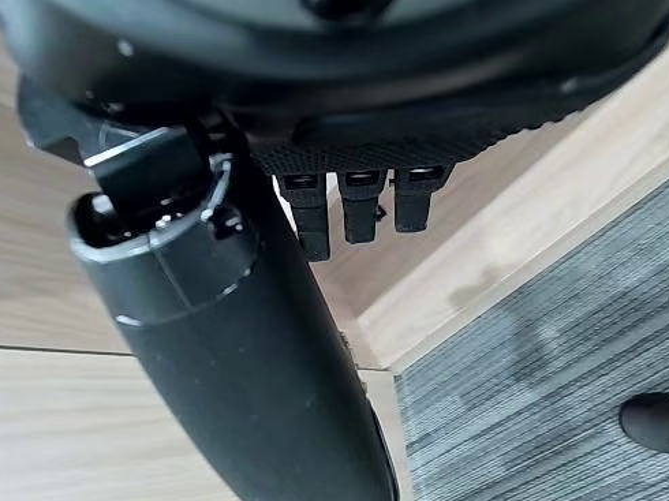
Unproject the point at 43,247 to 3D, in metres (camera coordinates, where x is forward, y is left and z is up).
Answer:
(0.403, 0.299, 0.003)

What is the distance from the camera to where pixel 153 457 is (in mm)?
360

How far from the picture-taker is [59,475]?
30.4 cm

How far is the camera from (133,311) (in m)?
0.058

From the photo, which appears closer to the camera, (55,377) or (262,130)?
(262,130)

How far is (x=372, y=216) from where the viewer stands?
14.5 cm

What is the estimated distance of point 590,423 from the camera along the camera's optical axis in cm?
57.0

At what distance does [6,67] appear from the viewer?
18.34 inches

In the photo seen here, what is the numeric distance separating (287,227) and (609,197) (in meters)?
0.596

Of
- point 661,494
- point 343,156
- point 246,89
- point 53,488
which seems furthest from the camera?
point 661,494

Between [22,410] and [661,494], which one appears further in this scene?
[661,494]

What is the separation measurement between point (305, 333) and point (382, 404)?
2.050ft

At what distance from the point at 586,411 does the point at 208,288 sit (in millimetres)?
665

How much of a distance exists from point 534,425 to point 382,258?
0.340 m

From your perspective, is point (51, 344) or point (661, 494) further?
point (661, 494)

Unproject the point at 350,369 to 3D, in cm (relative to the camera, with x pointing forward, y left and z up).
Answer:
(7.7, -0.3, -2.3)

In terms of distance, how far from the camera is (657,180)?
546 mm

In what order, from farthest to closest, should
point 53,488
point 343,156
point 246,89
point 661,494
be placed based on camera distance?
point 661,494, point 53,488, point 343,156, point 246,89

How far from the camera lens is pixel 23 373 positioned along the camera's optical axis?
0.318 meters

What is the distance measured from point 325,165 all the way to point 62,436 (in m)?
0.367

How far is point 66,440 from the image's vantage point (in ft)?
1.043

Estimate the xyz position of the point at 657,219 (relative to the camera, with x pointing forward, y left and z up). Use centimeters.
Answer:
(57.4, -41.7, 3.9)

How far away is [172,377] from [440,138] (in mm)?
57
